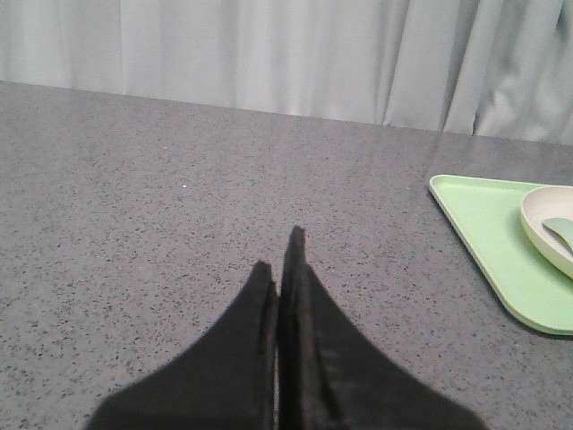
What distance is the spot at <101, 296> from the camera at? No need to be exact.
about 0.35 m
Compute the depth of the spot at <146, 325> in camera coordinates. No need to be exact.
about 0.33 m
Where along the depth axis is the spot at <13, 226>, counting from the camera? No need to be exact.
about 0.41 m
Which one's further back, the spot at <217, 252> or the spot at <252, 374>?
the spot at <217, 252>
